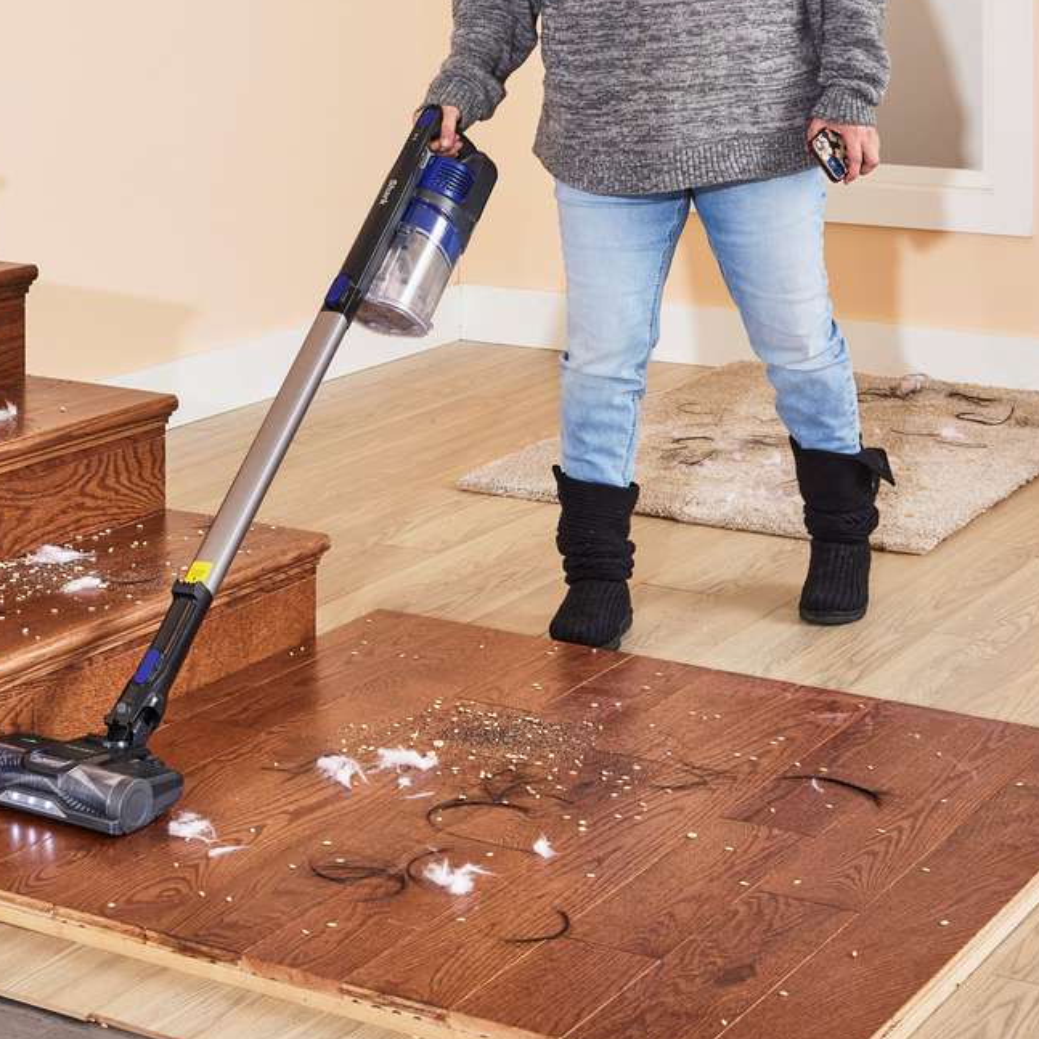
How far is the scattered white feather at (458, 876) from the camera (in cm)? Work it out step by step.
Edge pixels: (421, 868), (479, 884)
True size: about 5.8 cm
Size in the image = sqrt((479 - 421)^2 + (884 - 868)^2) = 60 px
Focal length: about 2400 px
Distance = focal length * true size / size in the image = 2400 * 5.8 / 60 = 232.0 cm
